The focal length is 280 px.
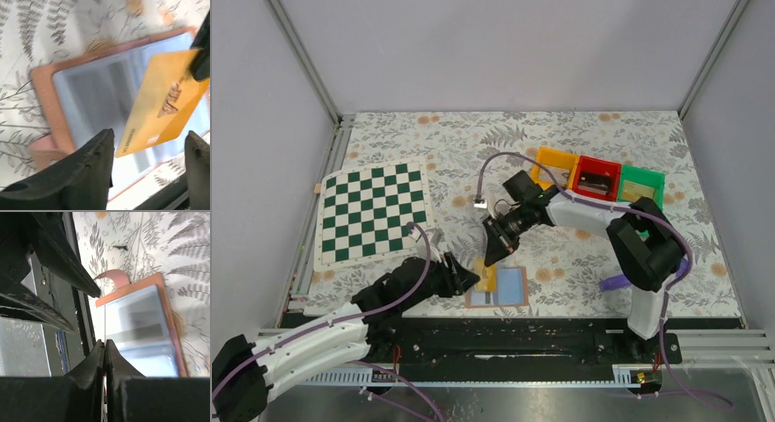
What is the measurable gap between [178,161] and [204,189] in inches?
6.38

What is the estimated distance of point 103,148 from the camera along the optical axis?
0.405 ft

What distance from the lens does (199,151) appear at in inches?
4.16

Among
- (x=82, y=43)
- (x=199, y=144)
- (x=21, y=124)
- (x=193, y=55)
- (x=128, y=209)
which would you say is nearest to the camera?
(x=199, y=144)

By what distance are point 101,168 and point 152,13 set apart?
15.9cm

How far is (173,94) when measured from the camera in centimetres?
15.6

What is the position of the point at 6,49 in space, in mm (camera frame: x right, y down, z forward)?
(-56, -32, 172)

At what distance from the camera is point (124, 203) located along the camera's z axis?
0.217 metres

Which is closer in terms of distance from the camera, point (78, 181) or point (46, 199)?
point (46, 199)

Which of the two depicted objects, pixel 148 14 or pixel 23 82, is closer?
pixel 23 82

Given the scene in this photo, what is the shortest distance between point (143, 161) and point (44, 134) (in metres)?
0.079

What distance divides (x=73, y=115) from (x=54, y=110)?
0.041 feet

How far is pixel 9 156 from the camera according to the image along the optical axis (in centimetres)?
17.3

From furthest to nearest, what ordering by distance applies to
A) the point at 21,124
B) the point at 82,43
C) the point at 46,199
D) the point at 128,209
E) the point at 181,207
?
the point at 181,207
the point at 128,209
the point at 82,43
the point at 21,124
the point at 46,199

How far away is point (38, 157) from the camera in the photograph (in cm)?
18.0

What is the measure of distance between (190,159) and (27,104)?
10.2 cm

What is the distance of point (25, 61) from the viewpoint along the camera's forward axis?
0.583ft

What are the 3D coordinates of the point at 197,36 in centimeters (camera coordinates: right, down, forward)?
(4.7, -3.5, 13.8)

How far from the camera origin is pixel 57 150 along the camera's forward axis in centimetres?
18.3

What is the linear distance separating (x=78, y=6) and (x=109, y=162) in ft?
0.372

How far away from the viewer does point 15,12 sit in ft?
0.573

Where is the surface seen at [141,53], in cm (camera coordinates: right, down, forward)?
(2.9, -3.9, 21.5)
